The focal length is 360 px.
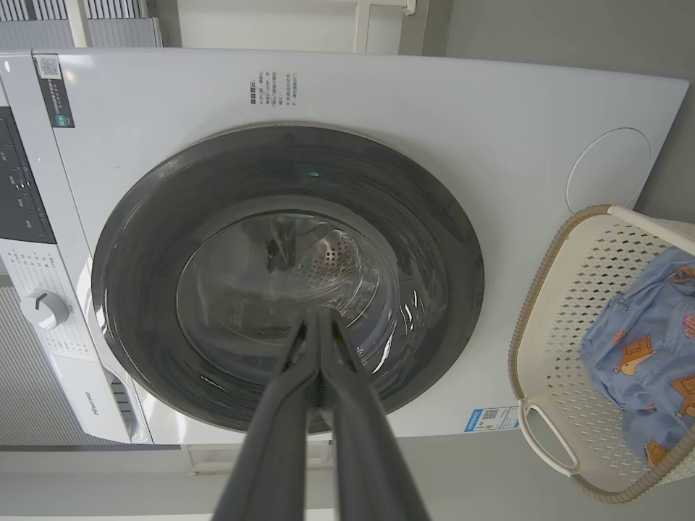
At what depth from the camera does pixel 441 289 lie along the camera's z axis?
43.0cm

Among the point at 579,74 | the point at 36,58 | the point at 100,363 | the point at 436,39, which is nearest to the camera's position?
the point at 36,58

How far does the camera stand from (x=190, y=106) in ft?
1.041

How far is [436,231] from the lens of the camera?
15.22 inches

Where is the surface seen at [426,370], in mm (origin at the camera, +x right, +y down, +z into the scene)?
(106, 151, 503)

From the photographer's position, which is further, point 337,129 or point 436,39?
point 436,39

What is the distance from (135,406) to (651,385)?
64.4 cm

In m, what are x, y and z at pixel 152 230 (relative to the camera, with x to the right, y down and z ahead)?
(-0.193, -0.030, 0.334)

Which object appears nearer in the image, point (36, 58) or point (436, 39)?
point (36, 58)

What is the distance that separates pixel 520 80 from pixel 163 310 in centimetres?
45.7

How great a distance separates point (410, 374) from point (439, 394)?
0.340ft

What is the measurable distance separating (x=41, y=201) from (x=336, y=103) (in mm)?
327

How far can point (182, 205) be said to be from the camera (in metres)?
0.327

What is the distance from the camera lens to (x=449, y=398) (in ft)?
1.919

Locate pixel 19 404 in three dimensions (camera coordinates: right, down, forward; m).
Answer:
(-1.585, 0.702, 1.523)

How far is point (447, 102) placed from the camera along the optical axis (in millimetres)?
355

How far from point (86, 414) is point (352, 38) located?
110.1cm

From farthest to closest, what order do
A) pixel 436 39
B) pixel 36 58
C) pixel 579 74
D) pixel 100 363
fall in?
1. pixel 436 39
2. pixel 100 363
3. pixel 579 74
4. pixel 36 58

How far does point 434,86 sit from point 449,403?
1.546ft

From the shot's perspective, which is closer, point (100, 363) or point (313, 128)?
point (313, 128)

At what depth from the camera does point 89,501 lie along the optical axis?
1.501 metres

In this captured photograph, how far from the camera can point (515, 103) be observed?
36.7cm

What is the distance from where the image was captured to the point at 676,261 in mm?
390
